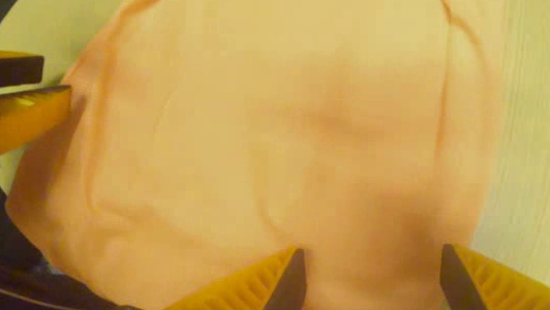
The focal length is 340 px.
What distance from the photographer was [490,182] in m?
0.147

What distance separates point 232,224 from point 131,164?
3.23 inches

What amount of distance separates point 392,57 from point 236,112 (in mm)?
99

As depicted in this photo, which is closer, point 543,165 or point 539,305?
point 539,305

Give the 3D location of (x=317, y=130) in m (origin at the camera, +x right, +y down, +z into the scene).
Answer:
(0.023, -0.015, 0.178)

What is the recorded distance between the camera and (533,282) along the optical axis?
0.087 meters

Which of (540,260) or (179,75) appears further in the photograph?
(179,75)

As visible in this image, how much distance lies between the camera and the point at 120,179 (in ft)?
0.660

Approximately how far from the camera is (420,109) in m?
0.164

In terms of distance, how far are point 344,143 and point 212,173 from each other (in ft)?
0.252

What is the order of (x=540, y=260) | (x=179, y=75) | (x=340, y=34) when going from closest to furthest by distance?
(x=540, y=260) → (x=340, y=34) → (x=179, y=75)

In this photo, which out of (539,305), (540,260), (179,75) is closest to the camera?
(539,305)

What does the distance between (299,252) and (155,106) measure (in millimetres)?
137

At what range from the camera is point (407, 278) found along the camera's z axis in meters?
0.144

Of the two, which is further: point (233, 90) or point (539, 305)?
point (233, 90)

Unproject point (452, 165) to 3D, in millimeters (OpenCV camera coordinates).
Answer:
(90, 8, 152)

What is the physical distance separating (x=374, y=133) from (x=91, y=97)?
20.4 centimetres

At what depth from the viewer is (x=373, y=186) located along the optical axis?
6.33 inches

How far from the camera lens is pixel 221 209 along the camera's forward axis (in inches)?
7.07

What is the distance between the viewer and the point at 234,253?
6.69 inches

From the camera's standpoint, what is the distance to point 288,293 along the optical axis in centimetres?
12.6

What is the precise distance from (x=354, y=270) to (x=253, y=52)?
0.513 ft

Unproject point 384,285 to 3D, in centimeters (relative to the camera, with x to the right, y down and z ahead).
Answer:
(4.9, 7.5, 14.6)
